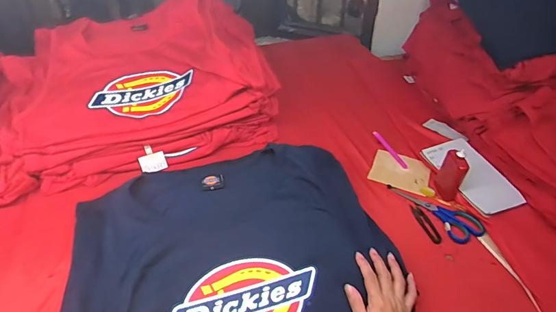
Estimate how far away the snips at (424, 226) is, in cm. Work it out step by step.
Edges: (411, 205), (440, 243)
Physical size parallel to the image plane ≈ 9.6 cm
Apparent size = sqrt((440 - 411)^2 + (243 - 205)^2) = 48 px
Focal length ≈ 380 px
Depth = focal length * physical size / apparent size = 380 * 9.6 / 48 = 76.0 cm
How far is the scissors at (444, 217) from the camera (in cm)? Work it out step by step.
Edges: (389, 185), (462, 244)
Physical size parallel to the image plane ≈ 18.9 cm
Apparent size = sqrt((462 - 389)^2 + (244 - 185)^2) = 94 px
Depth = focal length * physical size / apparent size = 380 * 18.9 / 94 = 76.4 cm
